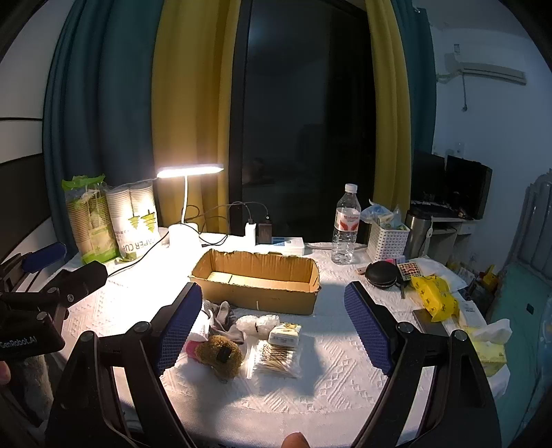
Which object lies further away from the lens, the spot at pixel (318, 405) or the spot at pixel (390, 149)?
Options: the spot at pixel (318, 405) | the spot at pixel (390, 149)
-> the spot at pixel (390, 149)
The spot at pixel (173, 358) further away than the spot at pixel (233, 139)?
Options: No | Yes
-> No
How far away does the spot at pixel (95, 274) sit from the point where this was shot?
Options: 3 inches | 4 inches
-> 4 inches
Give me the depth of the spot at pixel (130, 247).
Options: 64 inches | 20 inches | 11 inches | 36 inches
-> 20 inches
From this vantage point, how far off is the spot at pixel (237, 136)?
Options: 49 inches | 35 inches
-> 35 inches
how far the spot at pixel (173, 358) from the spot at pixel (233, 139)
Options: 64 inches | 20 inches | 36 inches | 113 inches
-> 36 inches
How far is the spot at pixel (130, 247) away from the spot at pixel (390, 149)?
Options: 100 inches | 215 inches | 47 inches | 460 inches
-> 47 inches
